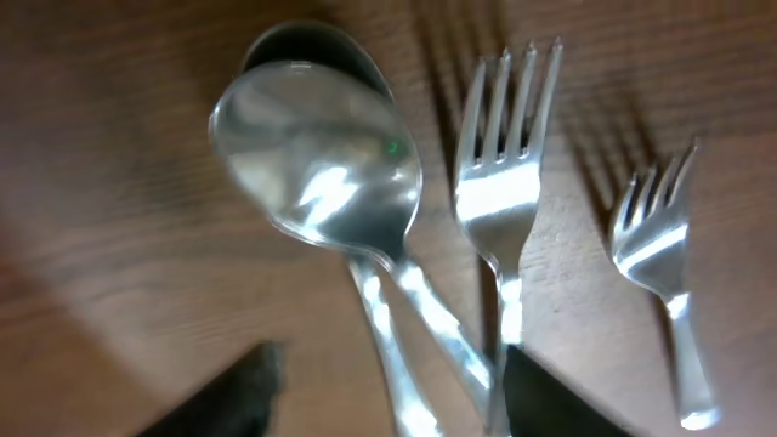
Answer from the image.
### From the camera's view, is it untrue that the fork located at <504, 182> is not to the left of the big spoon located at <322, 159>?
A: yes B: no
B

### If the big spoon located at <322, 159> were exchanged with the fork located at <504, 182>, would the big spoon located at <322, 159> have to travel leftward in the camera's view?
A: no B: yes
A

